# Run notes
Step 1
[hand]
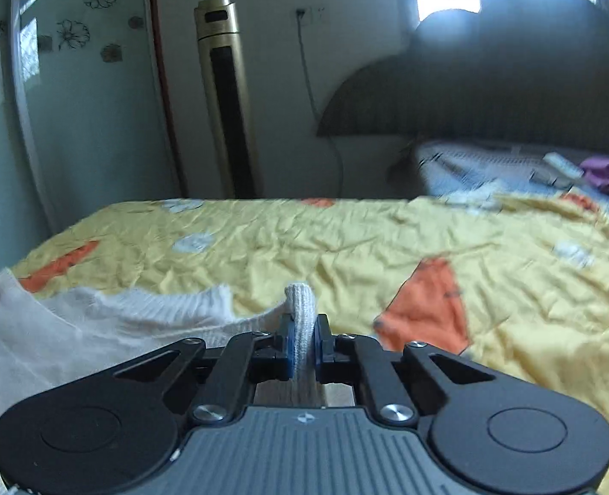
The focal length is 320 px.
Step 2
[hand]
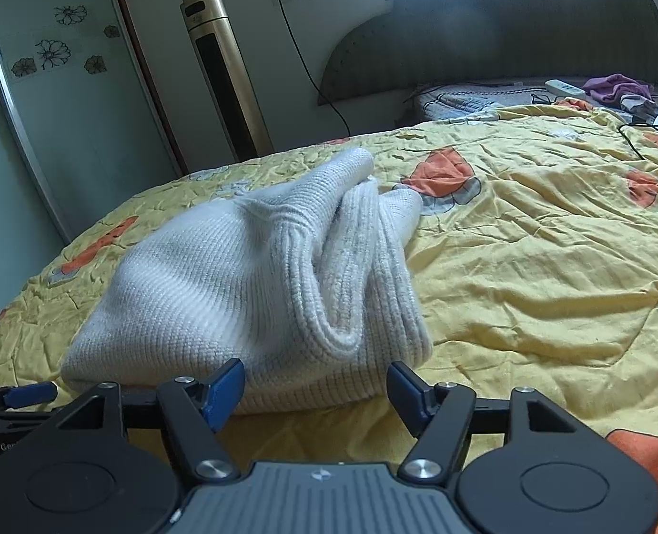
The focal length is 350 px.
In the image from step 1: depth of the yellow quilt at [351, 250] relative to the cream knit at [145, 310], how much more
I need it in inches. Subtracting the depth of the cream knit at [145, 310] from that of the yellow quilt at [351, 250] gives 4.2 inches.
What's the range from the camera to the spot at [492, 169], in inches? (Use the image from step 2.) Seen from the camera, the spot at [492, 169] lies at a depth of 16.1 inches.
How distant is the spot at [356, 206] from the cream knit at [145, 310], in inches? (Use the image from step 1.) The straight-line distance between the cream knit at [145, 310] and the spot at [356, 206] is 15.6 inches.
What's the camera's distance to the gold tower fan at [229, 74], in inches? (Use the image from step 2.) The range from the camera to the gold tower fan at [229, 74] is 37.1 inches.
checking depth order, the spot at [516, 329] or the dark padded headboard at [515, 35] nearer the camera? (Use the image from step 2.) Of the spot at [516, 329] and the dark padded headboard at [515, 35], nearest the camera position is the spot at [516, 329].
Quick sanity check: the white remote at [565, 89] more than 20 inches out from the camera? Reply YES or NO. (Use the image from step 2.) YES
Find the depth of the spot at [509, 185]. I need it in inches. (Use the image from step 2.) From where the picture was taken, the spot at [509, 185] is about 12.9 inches away.
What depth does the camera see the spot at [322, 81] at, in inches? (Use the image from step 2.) The scene depth at the spot at [322, 81] is 52.3 inches.
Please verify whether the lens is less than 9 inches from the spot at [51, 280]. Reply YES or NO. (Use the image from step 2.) NO
